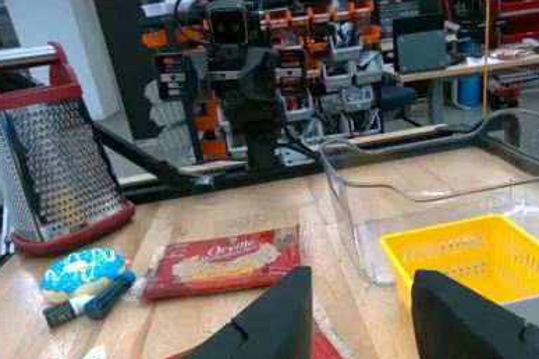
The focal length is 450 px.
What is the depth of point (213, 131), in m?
2.73
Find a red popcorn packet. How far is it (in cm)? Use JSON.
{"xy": [238, 262], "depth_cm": 47.9}
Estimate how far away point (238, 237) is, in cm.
53.5
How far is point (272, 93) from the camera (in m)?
0.57
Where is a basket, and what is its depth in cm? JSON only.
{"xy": [479, 251], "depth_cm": 38.9}
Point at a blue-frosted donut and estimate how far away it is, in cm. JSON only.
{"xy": [81, 274], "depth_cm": 46.5}
